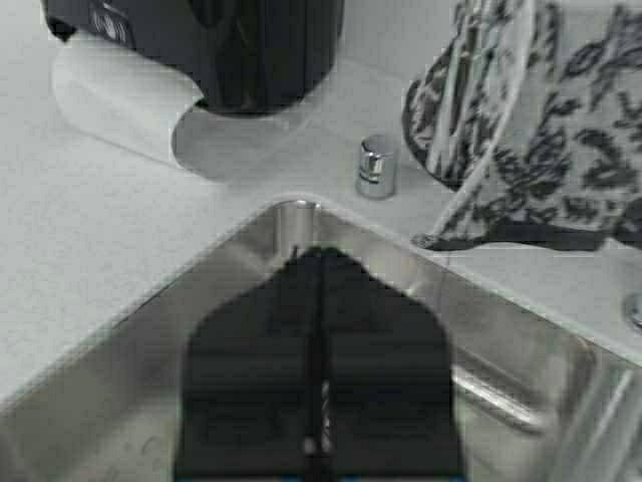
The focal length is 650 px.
true distance the surface at column 501, row 145 to the surface at column 502, row 446 ... 268 mm
3D distance between the surface at column 175, row 99 and the surface at column 216, row 277 ... 166 mm
the surface at column 502, row 446 camera range ... 507 mm
nearer to lens (the surface at column 501, row 145 / the surface at column 175, row 99) ... the surface at column 501, row 145
